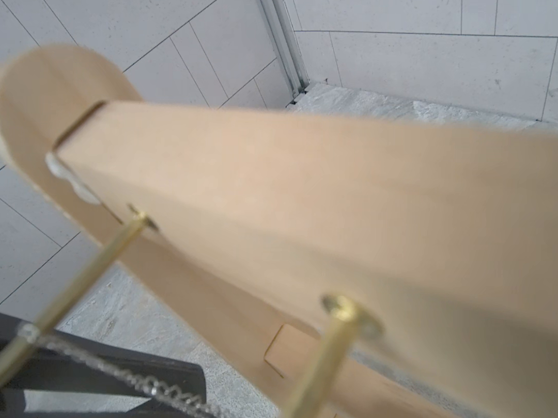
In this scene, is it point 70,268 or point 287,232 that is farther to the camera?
point 70,268

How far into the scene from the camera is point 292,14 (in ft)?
1.958

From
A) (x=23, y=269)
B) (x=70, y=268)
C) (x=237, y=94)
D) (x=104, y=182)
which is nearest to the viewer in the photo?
(x=104, y=182)

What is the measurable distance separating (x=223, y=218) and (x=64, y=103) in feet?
0.153

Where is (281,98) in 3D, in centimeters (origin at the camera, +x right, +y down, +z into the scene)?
(0.5, -19.3, 68.5)

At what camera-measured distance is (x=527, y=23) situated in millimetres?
363

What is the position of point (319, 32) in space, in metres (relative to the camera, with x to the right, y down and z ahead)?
(0.064, -0.259, 0.578)

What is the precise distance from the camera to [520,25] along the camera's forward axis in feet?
1.211

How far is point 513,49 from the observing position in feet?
1.267

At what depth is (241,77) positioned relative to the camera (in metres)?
0.623

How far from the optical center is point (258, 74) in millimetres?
641

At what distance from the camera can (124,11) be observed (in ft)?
1.624

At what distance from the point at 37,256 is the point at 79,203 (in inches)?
21.55

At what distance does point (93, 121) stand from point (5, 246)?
21.51 inches

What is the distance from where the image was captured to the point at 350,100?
55.7 cm

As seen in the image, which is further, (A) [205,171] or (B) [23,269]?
(B) [23,269]

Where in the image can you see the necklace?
(151, 388)
